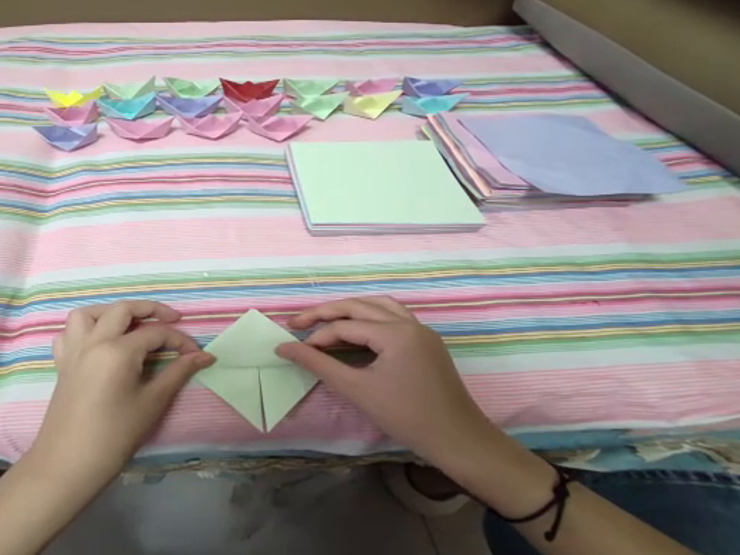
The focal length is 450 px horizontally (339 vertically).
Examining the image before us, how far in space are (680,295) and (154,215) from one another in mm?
405

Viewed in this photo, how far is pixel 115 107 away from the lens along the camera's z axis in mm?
397

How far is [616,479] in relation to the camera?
429 millimetres

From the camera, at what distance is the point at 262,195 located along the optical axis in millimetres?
395

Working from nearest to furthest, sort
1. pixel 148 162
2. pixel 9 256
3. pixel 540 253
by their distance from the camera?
1. pixel 9 256
2. pixel 148 162
3. pixel 540 253

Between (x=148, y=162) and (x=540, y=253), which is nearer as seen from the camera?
(x=148, y=162)

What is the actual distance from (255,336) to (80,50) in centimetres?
54.4

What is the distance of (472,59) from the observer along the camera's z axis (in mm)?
639

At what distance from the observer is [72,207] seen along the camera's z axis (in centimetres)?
33.3

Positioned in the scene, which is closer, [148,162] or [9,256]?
[9,256]

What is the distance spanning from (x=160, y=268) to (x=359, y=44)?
535 millimetres

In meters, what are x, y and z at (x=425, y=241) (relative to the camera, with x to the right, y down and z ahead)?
(0.041, -0.040, 0.411)

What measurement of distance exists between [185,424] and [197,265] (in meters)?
0.14

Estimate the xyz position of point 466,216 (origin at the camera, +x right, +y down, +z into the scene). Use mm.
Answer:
(74, -69, 424)

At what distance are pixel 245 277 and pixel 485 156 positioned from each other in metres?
0.26

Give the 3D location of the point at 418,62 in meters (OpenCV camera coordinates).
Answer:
(0.068, -0.368, 0.599)

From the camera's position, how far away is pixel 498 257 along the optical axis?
423 millimetres

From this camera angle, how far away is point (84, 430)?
8.24 inches

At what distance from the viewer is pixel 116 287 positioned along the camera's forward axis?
0.32m

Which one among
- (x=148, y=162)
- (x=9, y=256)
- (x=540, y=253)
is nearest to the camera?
(x=9, y=256)

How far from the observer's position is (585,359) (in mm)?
381

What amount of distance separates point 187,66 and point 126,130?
18.6 cm
